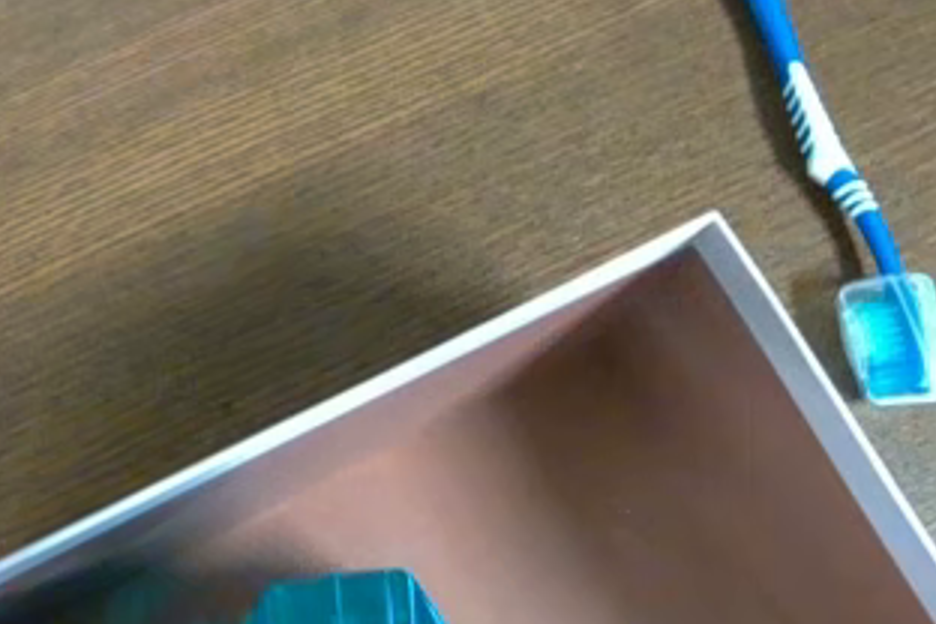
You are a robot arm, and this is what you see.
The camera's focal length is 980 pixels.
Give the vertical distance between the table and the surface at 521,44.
0.0 cm

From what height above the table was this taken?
26.7 cm

